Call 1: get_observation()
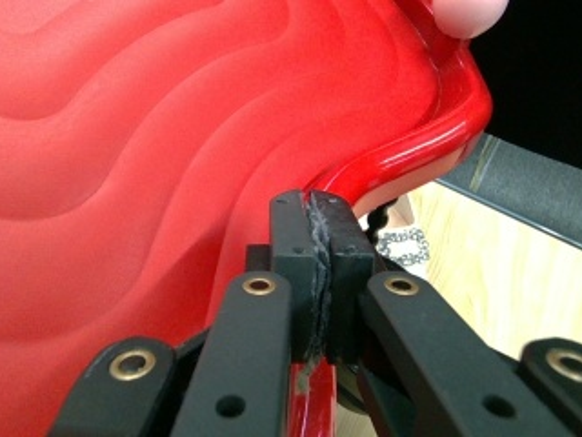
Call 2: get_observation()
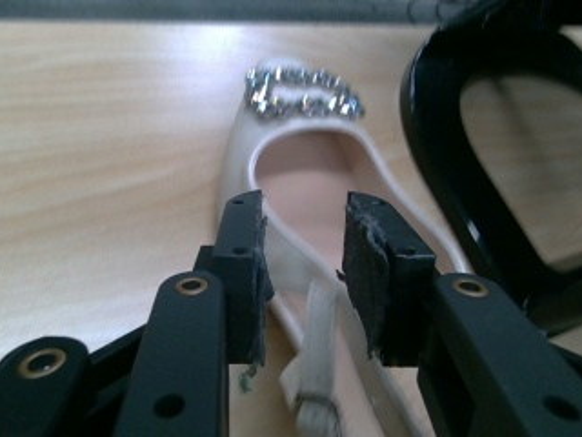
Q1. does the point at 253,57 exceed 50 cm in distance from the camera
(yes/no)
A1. No

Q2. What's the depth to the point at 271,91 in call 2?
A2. 20.8 cm

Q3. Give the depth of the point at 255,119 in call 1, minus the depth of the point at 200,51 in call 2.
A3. -8.8 cm

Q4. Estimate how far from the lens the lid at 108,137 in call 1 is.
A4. 13.5 cm

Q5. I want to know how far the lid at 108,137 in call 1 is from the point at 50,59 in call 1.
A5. 3.3 cm

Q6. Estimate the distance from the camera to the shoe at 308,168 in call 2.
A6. 22.4 cm

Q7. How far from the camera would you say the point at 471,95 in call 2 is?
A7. 30.8 cm

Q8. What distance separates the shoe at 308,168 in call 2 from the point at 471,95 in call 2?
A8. 16.6 cm

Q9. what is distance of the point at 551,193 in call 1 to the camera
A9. 144.2 cm

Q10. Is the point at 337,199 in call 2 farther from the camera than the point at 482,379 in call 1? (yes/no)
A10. Yes

